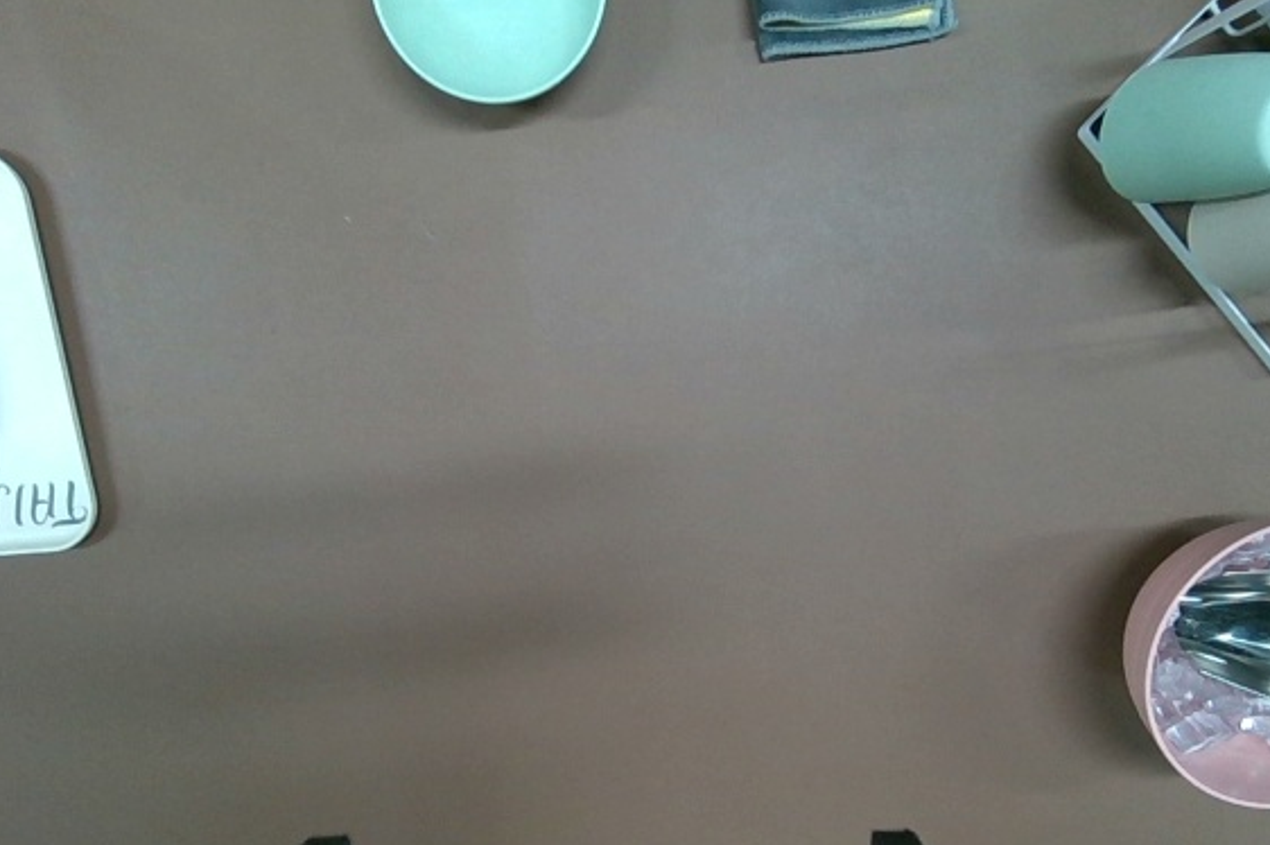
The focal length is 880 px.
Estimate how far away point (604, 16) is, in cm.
54.6
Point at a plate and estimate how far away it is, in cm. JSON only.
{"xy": [19, 473], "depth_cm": 60.2}
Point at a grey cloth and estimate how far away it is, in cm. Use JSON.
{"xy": [801, 16], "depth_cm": 53.7}
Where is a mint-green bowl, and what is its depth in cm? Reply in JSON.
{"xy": [484, 39], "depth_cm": 53.9}
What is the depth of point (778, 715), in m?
0.653
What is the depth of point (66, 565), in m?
0.620
